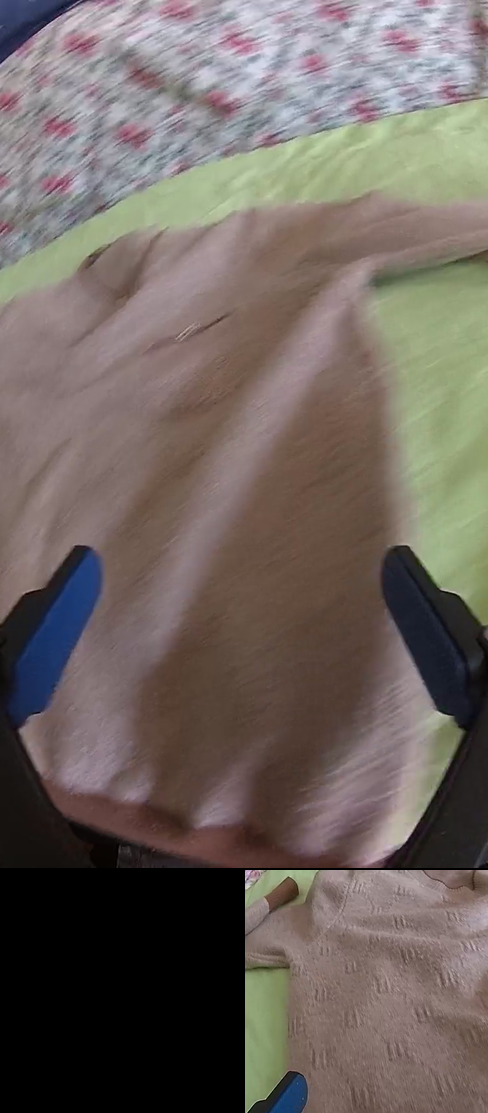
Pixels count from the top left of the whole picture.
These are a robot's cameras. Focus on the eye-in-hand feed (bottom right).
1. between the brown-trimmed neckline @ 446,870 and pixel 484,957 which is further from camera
the brown-trimmed neckline @ 446,870
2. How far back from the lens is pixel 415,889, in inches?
14.0 in
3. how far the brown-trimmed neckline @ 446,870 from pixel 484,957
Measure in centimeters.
20.8 cm
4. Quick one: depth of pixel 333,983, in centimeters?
27.5 cm
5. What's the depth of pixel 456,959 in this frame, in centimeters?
26.0 cm
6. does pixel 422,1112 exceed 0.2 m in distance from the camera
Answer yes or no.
no
